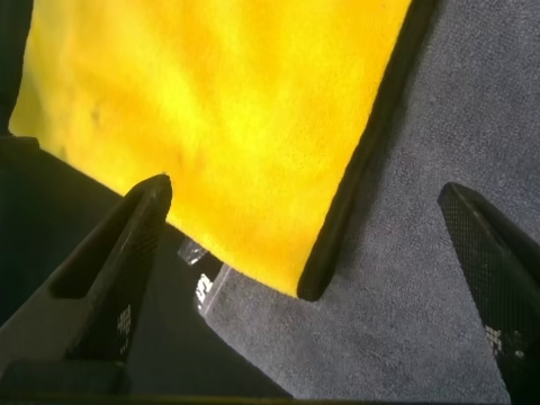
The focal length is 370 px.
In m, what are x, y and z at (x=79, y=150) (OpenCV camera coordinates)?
(-0.136, -0.037, 0.262)

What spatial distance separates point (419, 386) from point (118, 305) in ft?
0.535

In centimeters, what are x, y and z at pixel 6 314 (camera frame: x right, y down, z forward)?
(-25.7, 10.9, 35.4)

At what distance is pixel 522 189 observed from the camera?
0.520 feet

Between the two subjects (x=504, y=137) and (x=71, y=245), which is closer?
(x=504, y=137)

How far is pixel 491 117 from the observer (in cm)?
16.2

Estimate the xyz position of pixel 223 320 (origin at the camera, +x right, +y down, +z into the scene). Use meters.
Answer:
(-0.029, 0.073, 0.225)

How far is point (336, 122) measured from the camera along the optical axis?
0.589 feet

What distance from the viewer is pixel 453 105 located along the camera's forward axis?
0.168m

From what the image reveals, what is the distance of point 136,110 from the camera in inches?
9.41

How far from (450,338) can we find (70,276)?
0.168 m

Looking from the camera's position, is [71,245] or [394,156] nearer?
[394,156]

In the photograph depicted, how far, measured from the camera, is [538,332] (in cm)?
7.6

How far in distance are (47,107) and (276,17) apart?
195 millimetres

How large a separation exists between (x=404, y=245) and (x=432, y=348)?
2.07 inches

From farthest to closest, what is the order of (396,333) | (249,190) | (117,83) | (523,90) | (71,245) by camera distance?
(71,245)
(117,83)
(249,190)
(396,333)
(523,90)

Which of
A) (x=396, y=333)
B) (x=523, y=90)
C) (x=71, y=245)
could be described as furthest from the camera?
(x=71, y=245)

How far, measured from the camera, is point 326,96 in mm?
181

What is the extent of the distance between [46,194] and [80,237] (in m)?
0.052

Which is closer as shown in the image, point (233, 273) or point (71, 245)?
point (233, 273)

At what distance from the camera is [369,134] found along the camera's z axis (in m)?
0.173

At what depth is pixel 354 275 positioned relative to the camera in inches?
7.58

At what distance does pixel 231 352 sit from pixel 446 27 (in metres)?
0.220
